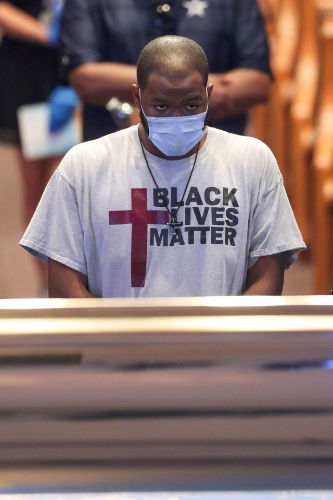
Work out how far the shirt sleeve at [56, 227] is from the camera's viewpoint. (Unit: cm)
Close to 211.0cm.
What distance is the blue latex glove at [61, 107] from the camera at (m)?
The camera is 3.550m from the blue latex glove at [61, 107].
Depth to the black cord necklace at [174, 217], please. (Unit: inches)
81.8in from the camera.
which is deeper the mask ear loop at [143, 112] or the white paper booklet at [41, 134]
The white paper booklet is deeper.
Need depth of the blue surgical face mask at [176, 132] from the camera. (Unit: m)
The camera is 2.095m from the blue surgical face mask at [176, 132].
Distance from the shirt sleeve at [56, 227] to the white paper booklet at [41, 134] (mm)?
Around 1570mm, point to point.
